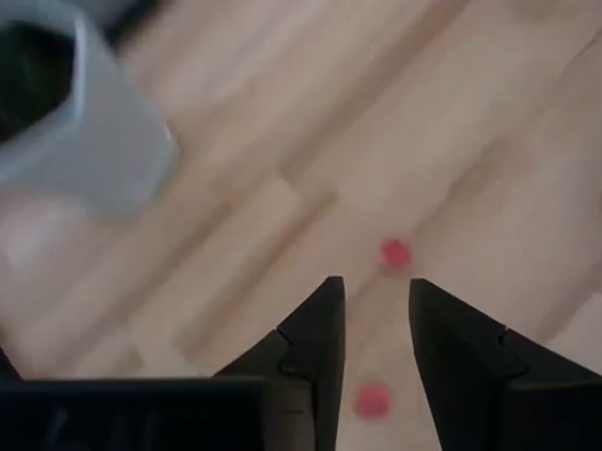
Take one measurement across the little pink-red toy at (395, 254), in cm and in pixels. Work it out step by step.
Physical size ≈ 2.7 cm
Opposite edges: (395, 238), (395, 269)
Size in the image = 269 − 238 = 31 px
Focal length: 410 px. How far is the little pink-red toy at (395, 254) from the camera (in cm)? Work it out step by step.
Distance = focal length × physical size / size in the image = 410 × 2.7 / 31 = 35.7 cm
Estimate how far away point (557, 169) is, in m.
0.35
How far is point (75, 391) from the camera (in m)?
0.04
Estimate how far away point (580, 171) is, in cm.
34.6
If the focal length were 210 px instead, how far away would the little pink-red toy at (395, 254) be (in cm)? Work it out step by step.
Distance = focal length × physical size / size in the image = 210 × 2.7 / 31 = 18.3 cm
